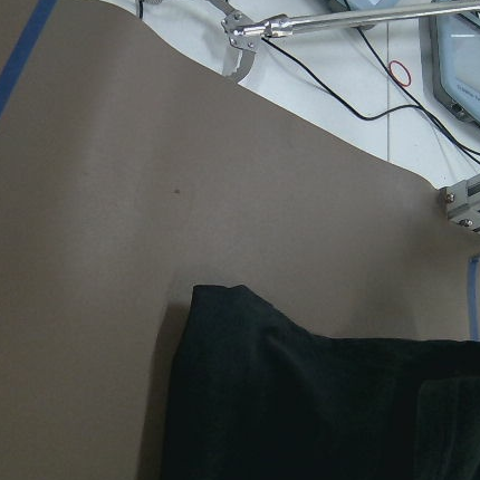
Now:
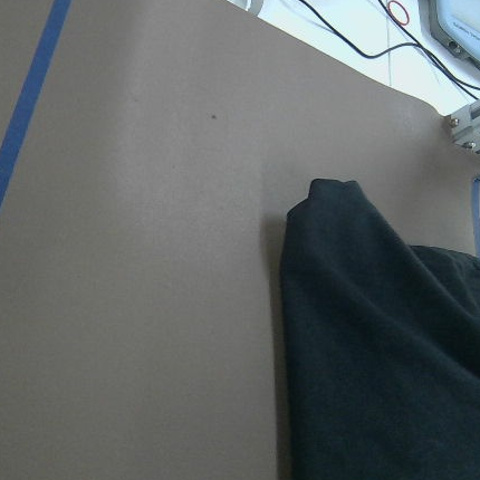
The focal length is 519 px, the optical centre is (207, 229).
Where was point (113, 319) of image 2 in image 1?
[31, 430]
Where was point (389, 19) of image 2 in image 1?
[389, 80]
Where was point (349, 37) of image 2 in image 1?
[346, 98]
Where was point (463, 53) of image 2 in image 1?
[467, 116]
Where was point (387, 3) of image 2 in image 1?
[388, 64]
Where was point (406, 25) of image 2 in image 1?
[408, 86]
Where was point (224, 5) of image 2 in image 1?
[199, 70]
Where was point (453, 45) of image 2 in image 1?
[457, 108]
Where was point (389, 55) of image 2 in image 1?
[388, 117]
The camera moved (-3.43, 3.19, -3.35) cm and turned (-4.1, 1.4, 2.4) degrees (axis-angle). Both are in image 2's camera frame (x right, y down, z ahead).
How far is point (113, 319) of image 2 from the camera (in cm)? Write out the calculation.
Same point in image 1: (31, 430)
Lens distortion: small
With the camera's turn undone = (31, 430) rotated by (4.1, -1.4, -2.4) degrees = (29, 397)
Shift in x = 29 - 113 = -84 px
Pixels from centre = 29 - 207 = -178 px
Depth = (focal length · move right - pixels from centre · move ahead) / shift = (519 · (-3.43) - (-178) · (-3.35)) / (-84) = (-1780.17 - 596.3) / (-84) = -2376.47 / (-84) = 28.3 cm
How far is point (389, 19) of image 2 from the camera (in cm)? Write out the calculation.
Same point in image 1: (389, 80)
Lens distortion: small
With the camera's turn undone = (389, 80) rotated by (4.1, -1.4, -2.4) degrees = (372, 33)
Shift in x = 372 - 389 = -17 px
Pixels from centre = 372 - 207 = 165 px
Depth = (focal length · move right - pixels from centre · move ahead) / shift = (519 · (-3.43) - 165 · (-3.35)) / (-17) = (-1780.17 - (-552.75)) / (-17) = -1227.42 / (-17) = 72.2 cm
